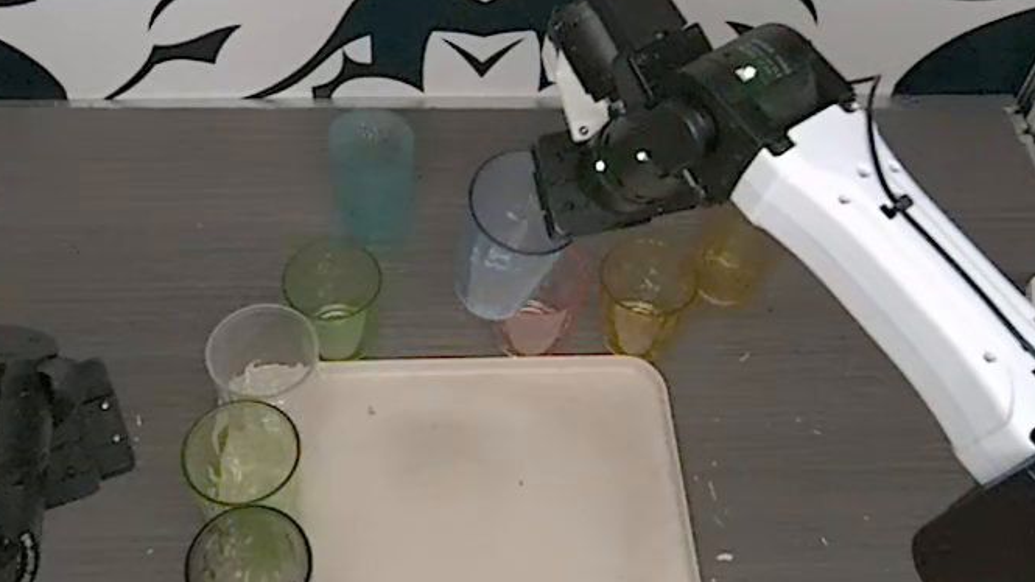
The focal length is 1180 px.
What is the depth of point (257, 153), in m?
1.012
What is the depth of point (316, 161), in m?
1.013
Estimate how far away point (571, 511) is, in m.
0.944
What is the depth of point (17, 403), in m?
0.531
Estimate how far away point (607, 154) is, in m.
0.687
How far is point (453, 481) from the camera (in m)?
0.963
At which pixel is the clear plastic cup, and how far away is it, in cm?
(254, 349), 90.6 cm
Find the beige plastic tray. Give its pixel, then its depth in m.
(472, 520), 0.936 m
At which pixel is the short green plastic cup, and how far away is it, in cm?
(336, 287), 107.1 cm
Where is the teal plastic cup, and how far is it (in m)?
(369, 154), 1.089 m
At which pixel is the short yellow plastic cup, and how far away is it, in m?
(640, 291), 1.059 m
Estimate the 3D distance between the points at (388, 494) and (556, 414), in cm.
16.2
